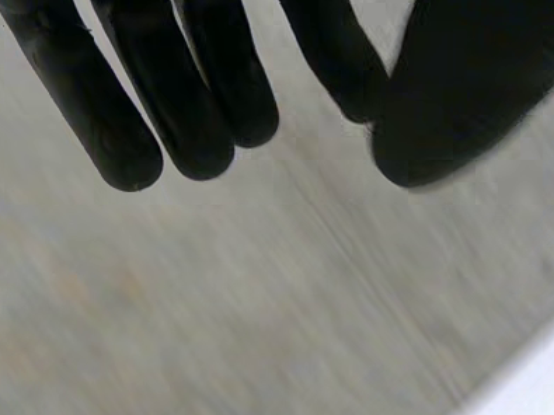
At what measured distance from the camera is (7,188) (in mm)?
627

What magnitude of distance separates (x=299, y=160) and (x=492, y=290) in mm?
322

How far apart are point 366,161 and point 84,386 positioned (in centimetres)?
43.9

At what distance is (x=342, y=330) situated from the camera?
708mm

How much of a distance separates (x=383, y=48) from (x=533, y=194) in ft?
0.968

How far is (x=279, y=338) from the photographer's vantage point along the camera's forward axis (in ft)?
2.267

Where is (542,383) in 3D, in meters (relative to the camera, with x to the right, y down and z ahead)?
(0.336, 0.223, 0.704)

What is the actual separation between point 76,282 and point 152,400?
166 mm

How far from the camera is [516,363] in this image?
29.72 inches

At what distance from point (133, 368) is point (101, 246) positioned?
149 millimetres

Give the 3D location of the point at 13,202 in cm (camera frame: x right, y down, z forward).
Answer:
(-30.3, -0.6, 62.9)

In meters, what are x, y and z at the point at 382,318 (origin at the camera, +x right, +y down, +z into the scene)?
(0.136, 0.144, 0.720)

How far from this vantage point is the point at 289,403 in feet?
2.268

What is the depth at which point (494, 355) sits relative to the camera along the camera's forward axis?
75.3 centimetres

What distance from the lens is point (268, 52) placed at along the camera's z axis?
696mm

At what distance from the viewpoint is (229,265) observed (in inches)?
26.75

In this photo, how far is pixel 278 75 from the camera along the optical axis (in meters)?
0.698

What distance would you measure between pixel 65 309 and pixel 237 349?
20.9 centimetres
